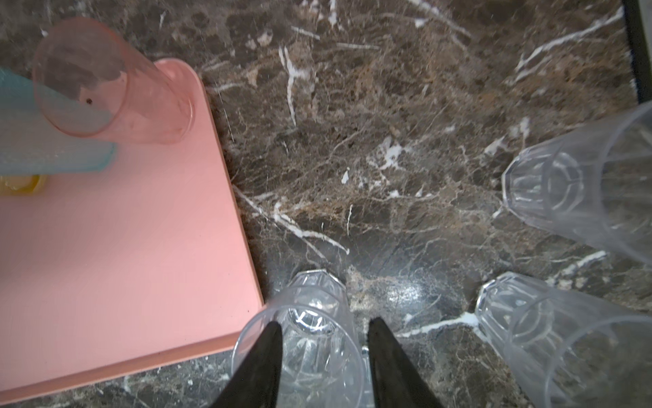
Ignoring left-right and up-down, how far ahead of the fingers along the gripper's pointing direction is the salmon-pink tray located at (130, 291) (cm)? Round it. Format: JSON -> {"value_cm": 12}
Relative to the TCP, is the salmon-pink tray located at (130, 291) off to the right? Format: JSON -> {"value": false}
